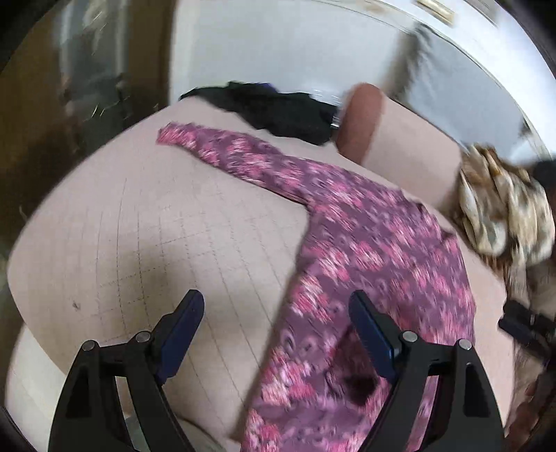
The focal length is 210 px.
Tell me the distance between point [166, 275] and point [404, 118]. Use m. No need to be exact. Approximately 0.68 m.
Give a pixel on the pink quilted bed, and its distance along the optical axis in m. It may not be in the frame, in which case answer 'NOT_FOUND'. [166, 249], 0.26 m
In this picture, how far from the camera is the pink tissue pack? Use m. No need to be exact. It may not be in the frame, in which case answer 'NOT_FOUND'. NOT_FOUND
How far does point [119, 302] lie from the point of view of this shot? Use m. No need to be exact. 0.20 m or so.
